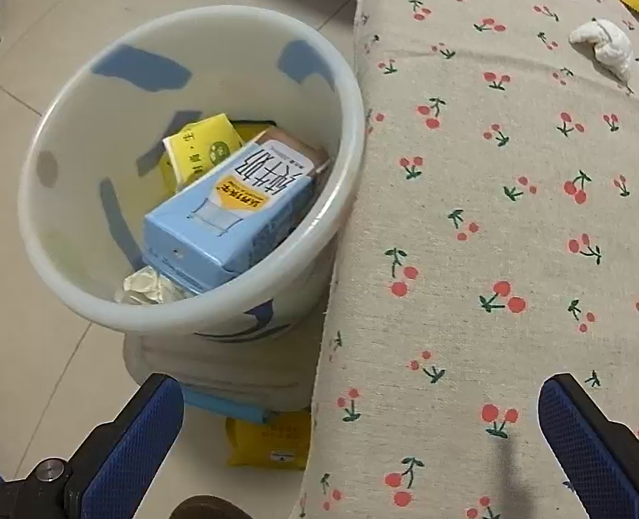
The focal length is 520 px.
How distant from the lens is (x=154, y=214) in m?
0.194

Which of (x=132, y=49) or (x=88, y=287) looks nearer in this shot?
(x=88, y=287)

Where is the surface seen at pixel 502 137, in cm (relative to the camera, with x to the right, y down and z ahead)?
(8.2, -5.6, 17.7)

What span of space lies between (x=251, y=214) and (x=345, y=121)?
6.5 cm

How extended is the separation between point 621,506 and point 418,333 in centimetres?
10.6

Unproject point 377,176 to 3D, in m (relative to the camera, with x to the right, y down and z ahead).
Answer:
(0.024, -0.035, 0.177)

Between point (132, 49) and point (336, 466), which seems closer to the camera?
point (336, 466)

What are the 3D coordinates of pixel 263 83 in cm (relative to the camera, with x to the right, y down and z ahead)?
(-3.9, -11.4, 26.4)

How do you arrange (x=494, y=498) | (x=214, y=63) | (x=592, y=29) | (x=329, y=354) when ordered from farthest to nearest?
(x=214, y=63), (x=592, y=29), (x=329, y=354), (x=494, y=498)

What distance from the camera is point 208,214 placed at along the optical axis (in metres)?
0.204

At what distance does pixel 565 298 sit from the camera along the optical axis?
0.151 meters

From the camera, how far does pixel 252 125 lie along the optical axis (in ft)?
0.966

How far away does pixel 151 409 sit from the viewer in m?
0.085

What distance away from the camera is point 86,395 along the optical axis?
444 millimetres

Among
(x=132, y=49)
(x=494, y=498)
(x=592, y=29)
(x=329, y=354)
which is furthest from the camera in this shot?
(x=132, y=49)

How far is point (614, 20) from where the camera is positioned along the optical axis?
0.209 meters

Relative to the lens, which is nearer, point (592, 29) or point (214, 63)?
point (592, 29)

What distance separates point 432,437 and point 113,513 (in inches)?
4.40

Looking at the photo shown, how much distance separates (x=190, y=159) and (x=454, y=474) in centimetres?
21.6

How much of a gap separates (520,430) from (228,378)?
0.805 feet

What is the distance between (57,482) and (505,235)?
167mm

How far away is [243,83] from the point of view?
26.9 cm

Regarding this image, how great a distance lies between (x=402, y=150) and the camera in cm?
18.0
